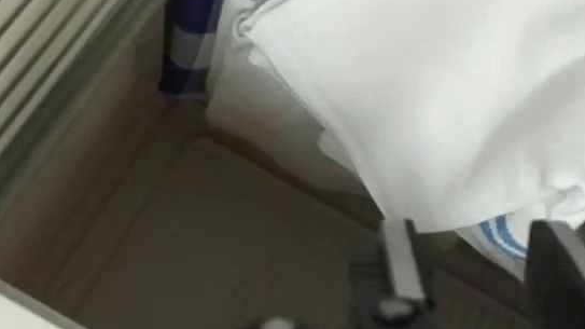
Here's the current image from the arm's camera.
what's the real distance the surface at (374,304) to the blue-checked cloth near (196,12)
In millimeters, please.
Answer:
Looks like 323 mm.
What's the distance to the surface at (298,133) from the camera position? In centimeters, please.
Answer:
I'd estimate 46.7 cm.
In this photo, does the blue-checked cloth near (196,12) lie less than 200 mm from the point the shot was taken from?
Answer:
No.
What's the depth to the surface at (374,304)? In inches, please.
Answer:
Roughly 5.1 in.
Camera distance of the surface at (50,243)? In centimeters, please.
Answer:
The camera is 53.2 cm from the surface at (50,243).
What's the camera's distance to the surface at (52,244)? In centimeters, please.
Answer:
I'd estimate 53.7 cm.
